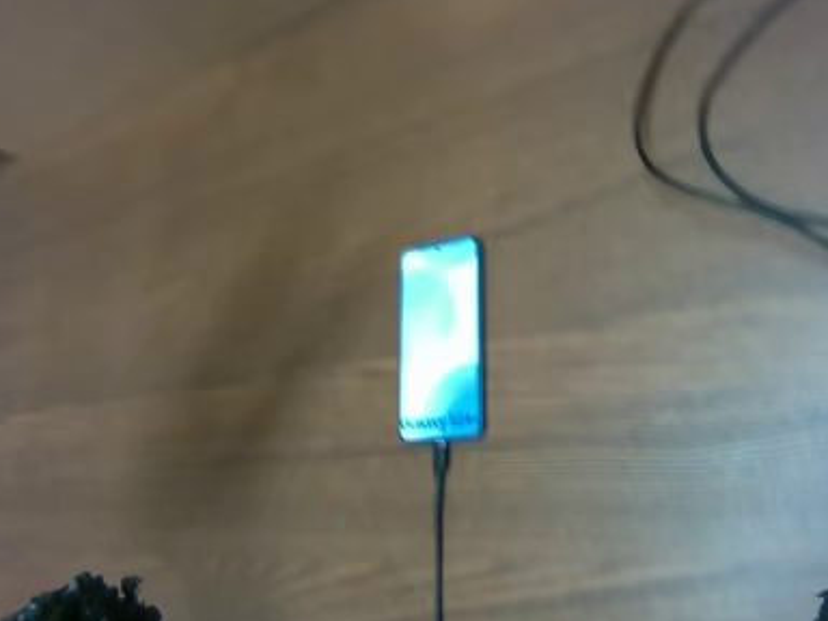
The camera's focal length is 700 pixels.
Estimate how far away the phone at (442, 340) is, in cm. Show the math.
Real size ≈ 15.9 cm
Edges: (442, 242), (442, 438)
Size in pixels = 438 - 242 = 196 px
Depth = focal length × real size / size in pixels = 700 × 15.9 / 196 = 56.8 cm
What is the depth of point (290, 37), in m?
0.731
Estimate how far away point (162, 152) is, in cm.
80.9
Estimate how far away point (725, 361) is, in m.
0.450
